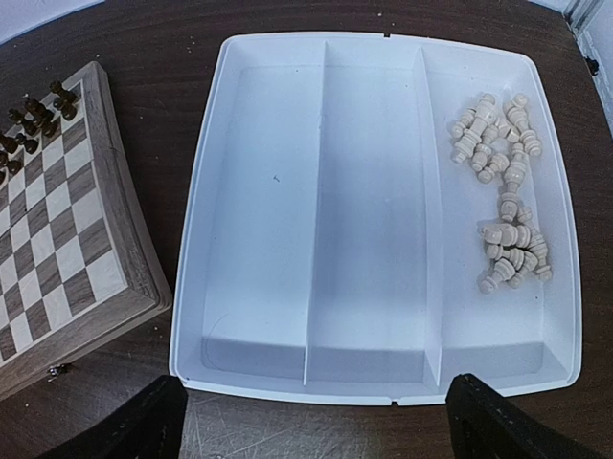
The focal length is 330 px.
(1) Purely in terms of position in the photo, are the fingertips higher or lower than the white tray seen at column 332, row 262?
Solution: lower
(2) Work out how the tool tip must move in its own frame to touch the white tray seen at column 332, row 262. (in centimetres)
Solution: right: 1.3 cm / down: 2.5 cm / forward: 13.2 cm
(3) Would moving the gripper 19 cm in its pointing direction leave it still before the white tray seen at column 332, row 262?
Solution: no
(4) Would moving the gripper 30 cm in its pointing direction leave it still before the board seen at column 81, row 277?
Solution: no
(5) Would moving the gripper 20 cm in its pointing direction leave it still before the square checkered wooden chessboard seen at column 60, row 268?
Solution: no
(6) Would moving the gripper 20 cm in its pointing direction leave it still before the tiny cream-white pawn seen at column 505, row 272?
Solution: no
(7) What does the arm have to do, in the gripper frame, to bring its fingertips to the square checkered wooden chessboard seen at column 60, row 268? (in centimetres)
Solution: left: 21.0 cm / down: 3.0 cm / forward: 11.8 cm
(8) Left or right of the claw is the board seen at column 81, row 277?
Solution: left
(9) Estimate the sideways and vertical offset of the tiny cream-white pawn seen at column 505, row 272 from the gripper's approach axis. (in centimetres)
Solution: right: 13.6 cm / down: 2.4 cm
